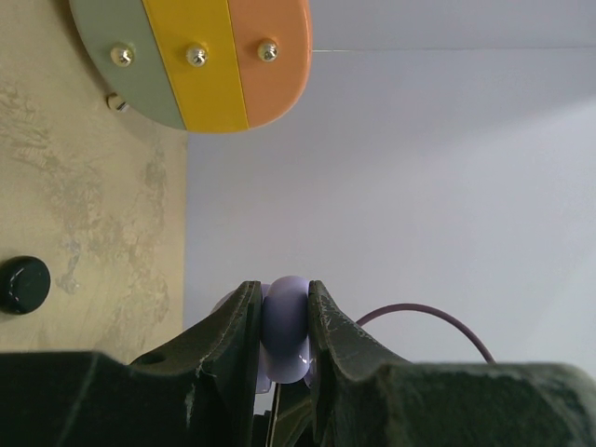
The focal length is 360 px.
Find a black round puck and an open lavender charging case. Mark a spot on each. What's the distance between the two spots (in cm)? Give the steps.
Black round puck: pixel (20, 284), depth ≈ 29.1 cm
Open lavender charging case: pixel (285, 321), depth ≈ 13.2 cm
Gap in the image plane ≈ 22.3 cm
Depth gap = 29.1 - 13.2 = 15.9 cm
Distance = √(gap in the image plane² + depth gap²) = √(22.3² + 15.9²) = 27.4 cm
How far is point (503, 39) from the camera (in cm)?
76.1
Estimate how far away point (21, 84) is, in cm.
31.4
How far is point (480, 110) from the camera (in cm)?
78.9
